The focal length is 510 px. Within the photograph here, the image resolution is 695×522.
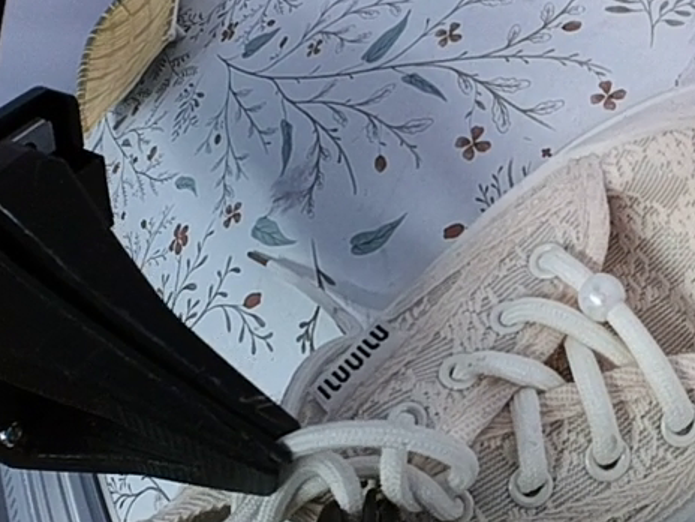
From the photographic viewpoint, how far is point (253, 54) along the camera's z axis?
1.001 ft

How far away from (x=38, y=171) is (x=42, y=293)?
28 mm

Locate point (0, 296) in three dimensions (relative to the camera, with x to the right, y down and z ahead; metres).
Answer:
(-0.058, 0.006, 0.072)

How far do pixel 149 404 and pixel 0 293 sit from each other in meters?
0.03

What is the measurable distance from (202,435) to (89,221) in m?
0.04

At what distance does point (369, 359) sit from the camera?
11.5 cm

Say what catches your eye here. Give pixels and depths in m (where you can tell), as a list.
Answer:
- looped laces [388,444]
- mat [134,29]: 0.457 m

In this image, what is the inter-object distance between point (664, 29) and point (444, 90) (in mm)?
94

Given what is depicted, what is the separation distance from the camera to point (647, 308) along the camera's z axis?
10.3 centimetres

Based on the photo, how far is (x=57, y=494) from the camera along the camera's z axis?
0.962 ft

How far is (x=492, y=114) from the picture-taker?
0.19 m

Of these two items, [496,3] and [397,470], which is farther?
[496,3]

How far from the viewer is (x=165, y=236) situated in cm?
29.6

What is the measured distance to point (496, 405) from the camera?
9.3 centimetres

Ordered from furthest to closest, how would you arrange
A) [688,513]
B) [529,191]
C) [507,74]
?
[507,74], [529,191], [688,513]

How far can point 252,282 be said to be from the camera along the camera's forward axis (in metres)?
0.23

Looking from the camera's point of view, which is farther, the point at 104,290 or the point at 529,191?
the point at 529,191

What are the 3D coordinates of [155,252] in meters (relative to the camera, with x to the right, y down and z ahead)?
(-0.117, -0.005, 0.297)
